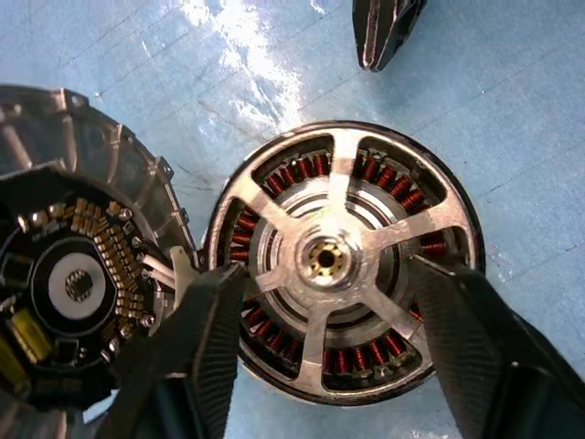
### I want to know how far the point at <37, 231> is from the spoked rotor at <340, 259>.
3.1 in

### depth from camera for the spoked rotor at <340, 259>
4.2 in

### Tell me the distance between the point at <291, 260> and the lid at <69, 265>.
2.4 in

